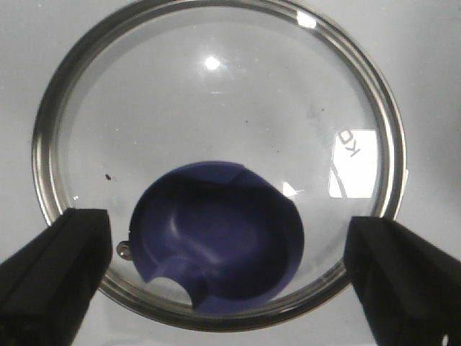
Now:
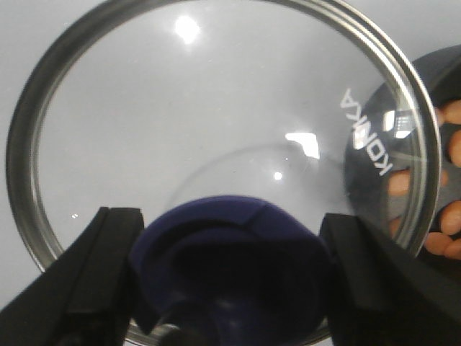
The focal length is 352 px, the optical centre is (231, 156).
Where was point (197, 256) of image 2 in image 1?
moved
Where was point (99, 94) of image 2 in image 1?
out of view
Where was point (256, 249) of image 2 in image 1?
moved
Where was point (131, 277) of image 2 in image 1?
on the gripper
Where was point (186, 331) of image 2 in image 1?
on the gripper
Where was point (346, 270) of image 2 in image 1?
on the gripper
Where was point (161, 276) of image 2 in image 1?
moved
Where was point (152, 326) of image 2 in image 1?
on the gripper
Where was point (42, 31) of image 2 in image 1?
out of view
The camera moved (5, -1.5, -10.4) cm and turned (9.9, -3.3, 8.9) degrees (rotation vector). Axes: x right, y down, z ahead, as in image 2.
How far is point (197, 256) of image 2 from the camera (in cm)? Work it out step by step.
Match in image 1: it moved, so can't triangulate
Estimated depth ≈ 9.4 cm
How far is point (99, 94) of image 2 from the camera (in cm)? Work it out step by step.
Match in image 1: out of view, so can't triangulate
Estimated depth ≈ 26.5 cm
